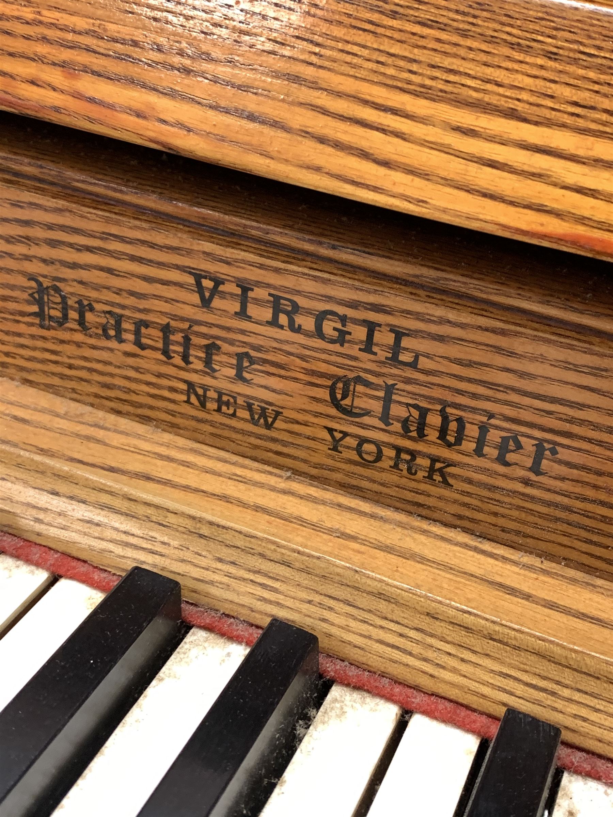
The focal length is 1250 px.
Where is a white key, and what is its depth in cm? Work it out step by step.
Position in the image: (154, 729)
Edge pixels: (82, 815), (226, 639)
Size in pixels = √((226 − 82)² + (815 − 639)²) = 227 px
Physical size ≈ 4.2 cm
Depth = focal length × physical size ÷ size in pixels = 1250 × 4.2 ÷ 227 = 23.1 cm
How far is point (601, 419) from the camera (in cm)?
21.7
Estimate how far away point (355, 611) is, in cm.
24.1
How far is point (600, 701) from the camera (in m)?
0.226
